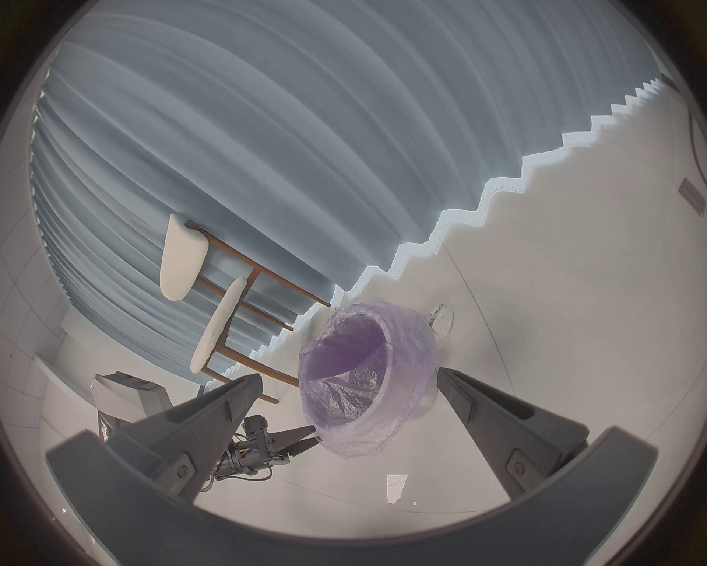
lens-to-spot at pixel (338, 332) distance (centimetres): 39.1
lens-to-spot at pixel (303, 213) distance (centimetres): 64.5
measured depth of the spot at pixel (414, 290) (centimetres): 60.5
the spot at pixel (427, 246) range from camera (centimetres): 65.7
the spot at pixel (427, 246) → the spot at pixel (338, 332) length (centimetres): 46.8
